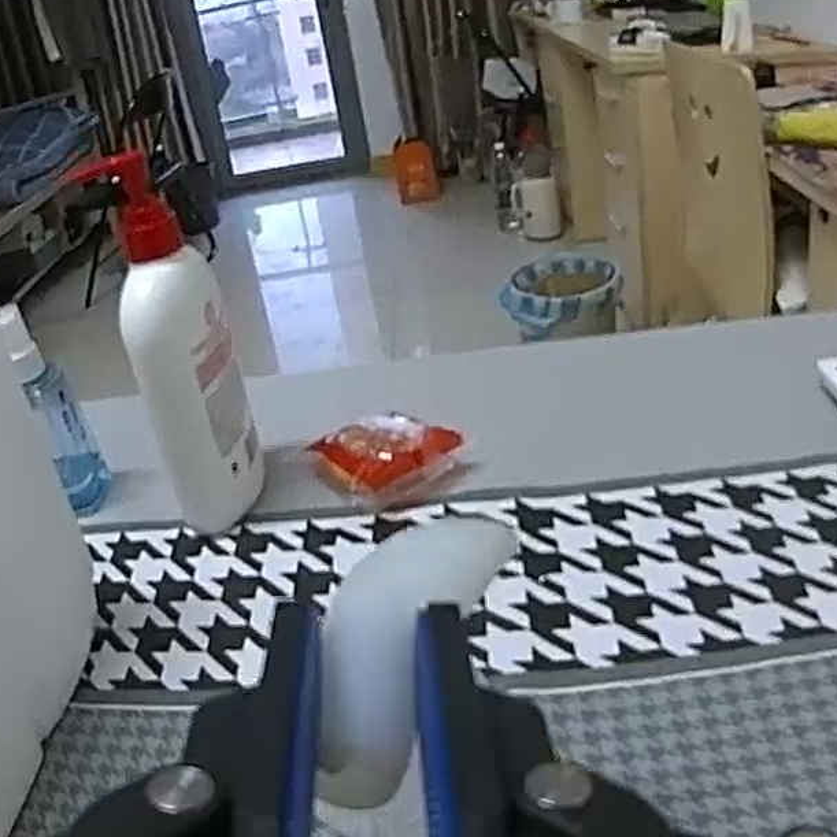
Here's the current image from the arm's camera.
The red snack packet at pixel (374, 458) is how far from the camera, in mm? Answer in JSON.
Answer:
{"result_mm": 435}
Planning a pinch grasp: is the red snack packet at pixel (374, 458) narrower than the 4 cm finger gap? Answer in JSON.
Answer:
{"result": false}
